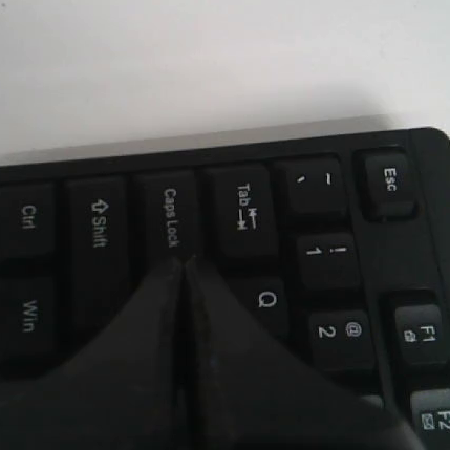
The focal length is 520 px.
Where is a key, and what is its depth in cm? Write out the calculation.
Pixel: (243, 214)
Edges: (237, 167), (248, 259)
Apparent span = √((248 − 237)² + (259 − 167)²) = 93 px
Physical span ≈ 2.4 cm
Depth = focal length × physical span ÷ apparent span = 520 × 2.4 ÷ 93 = 13.4 cm
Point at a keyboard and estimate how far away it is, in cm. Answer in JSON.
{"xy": [337, 237], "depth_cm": 13.1}
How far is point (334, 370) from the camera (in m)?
0.123
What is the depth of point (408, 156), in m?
0.139
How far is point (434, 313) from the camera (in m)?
0.126
